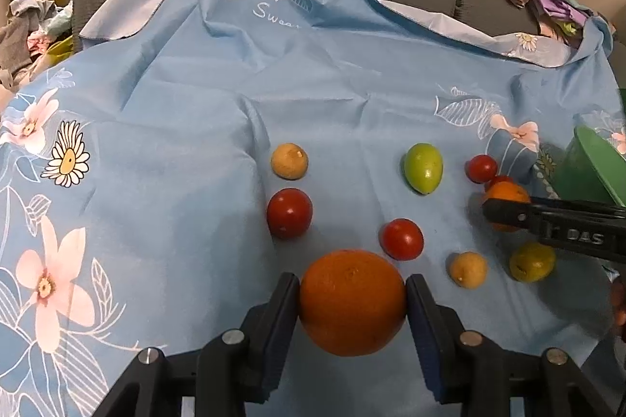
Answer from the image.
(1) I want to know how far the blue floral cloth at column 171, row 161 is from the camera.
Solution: 17.2 cm
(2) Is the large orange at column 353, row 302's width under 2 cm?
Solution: Nope
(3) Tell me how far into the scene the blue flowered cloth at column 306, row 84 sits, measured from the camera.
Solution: 25.2 cm
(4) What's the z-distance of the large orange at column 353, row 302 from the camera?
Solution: 10.1 cm
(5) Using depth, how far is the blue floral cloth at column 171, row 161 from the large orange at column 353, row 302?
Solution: 15.7 cm
